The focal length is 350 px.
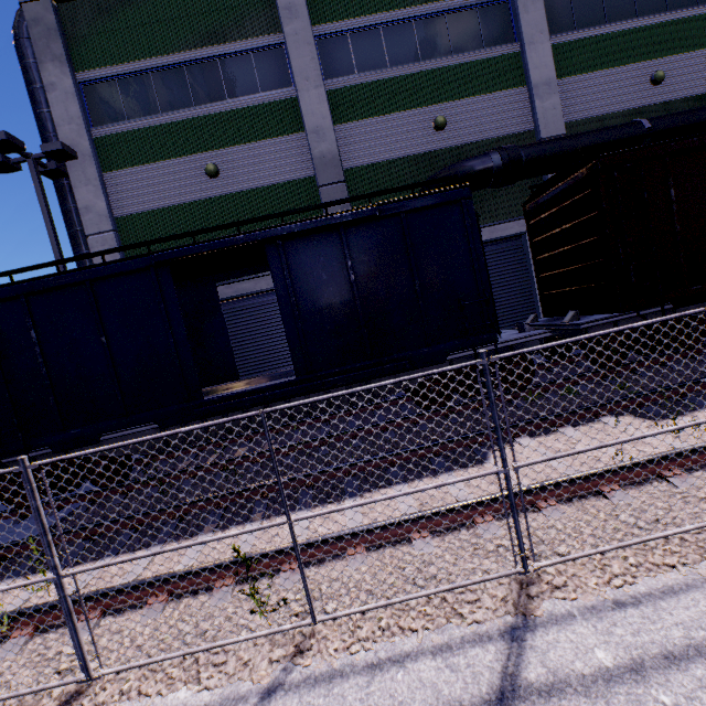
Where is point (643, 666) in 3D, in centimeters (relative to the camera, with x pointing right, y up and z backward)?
(199, -214, -241)

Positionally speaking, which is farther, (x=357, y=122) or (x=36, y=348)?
(x=357, y=122)

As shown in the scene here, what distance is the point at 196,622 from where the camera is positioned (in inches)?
142

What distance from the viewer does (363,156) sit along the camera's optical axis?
40.6 feet

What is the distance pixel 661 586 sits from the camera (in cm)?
296

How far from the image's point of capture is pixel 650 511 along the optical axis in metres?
3.71

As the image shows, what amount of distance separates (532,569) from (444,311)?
526 cm

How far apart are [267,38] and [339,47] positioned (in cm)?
243

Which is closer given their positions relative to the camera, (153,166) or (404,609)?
(404,609)

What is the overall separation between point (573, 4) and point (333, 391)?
16218 mm

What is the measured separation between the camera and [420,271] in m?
7.61

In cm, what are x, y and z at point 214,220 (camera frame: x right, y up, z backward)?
(-480, 461, -1225)

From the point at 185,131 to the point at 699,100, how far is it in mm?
18395

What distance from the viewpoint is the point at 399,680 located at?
2678 millimetres

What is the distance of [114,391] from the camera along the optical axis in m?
7.46

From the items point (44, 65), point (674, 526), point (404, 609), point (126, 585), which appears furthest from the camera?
point (44, 65)

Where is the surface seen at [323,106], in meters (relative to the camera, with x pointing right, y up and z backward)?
(-0.99, 8.37, -11.98)

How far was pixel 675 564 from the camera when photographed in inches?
122

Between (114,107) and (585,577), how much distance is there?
55.7 ft

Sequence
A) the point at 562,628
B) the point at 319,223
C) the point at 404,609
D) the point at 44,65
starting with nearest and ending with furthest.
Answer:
the point at 562,628 < the point at 404,609 < the point at 319,223 < the point at 44,65

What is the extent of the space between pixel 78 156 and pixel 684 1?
21.9 m

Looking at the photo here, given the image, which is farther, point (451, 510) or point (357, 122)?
point (357, 122)

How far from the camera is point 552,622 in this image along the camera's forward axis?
2.86m
